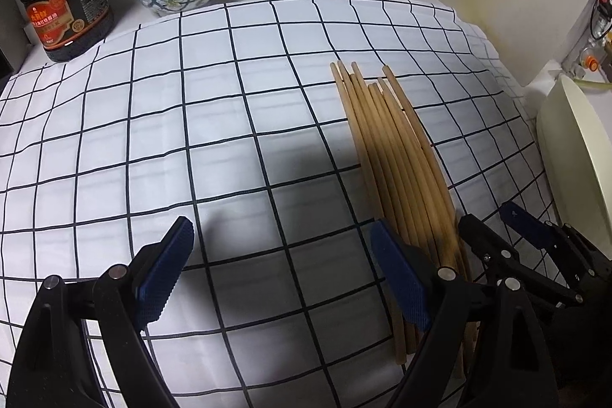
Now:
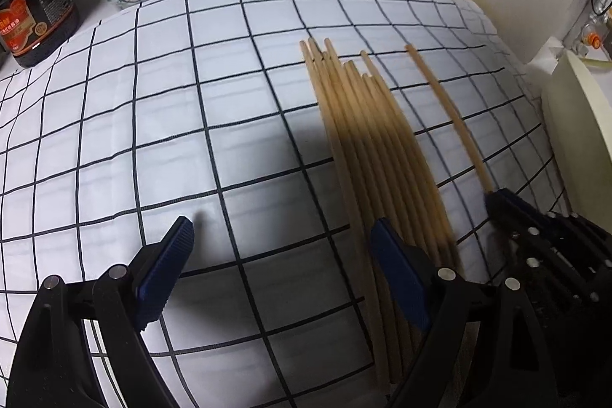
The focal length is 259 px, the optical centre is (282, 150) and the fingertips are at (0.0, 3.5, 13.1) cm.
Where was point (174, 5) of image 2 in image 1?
[216, 19]
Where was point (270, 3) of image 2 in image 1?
[303, 25]
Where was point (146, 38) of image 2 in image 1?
[191, 48]
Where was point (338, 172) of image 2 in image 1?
[365, 176]
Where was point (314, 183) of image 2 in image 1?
[346, 184]
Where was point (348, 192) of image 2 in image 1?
[372, 192]
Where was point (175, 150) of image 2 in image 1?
[227, 151]
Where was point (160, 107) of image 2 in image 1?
[210, 112]
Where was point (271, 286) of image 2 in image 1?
[311, 267]
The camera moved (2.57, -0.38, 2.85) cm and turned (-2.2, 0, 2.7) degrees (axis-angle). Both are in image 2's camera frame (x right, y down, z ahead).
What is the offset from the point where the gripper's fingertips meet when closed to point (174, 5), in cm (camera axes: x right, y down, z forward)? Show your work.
Match in image 1: (216, 19)
Lens distortion: too large to triangulate
Estimated depth ≈ 19.0 cm
Right of the camera ≈ -9.6 cm
Down from the camera ≈ -12.9 cm
From the fingertips = (right, down, depth) - fingertips = (-9.6, -12.9, 19.0) - (0.0, 3.5, 13.1) = (-9.6, -16.4, 5.9) cm
Between the fingers? no
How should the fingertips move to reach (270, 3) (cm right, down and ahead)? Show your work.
Match in image 1: (303, 25)
Lens distortion: too large to triangulate
Estimated depth ≈ 20.4 cm
Right of the camera ≈ -1.1 cm
Down from the camera ≈ -13.1 cm
From the fingertips = (right, down, depth) - fingertips = (-1.1, -13.1, 20.4) - (0.0, 3.5, 13.1) = (-1.1, -16.6, 7.3) cm
Between the fingers? no
